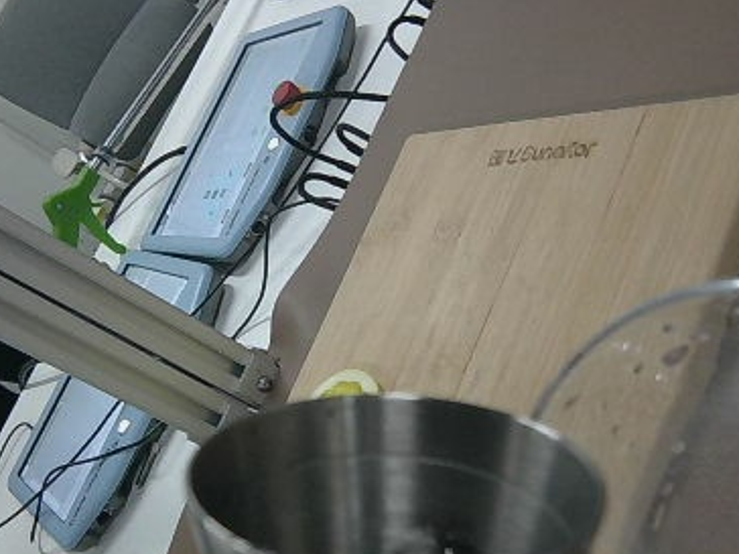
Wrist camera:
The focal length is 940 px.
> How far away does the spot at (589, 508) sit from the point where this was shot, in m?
0.170
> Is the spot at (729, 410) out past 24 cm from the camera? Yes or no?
No
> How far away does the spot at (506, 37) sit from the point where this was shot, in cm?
59.9
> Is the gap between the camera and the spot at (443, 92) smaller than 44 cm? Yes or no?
No
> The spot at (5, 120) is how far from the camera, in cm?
238.4
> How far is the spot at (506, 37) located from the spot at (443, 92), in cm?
5.2
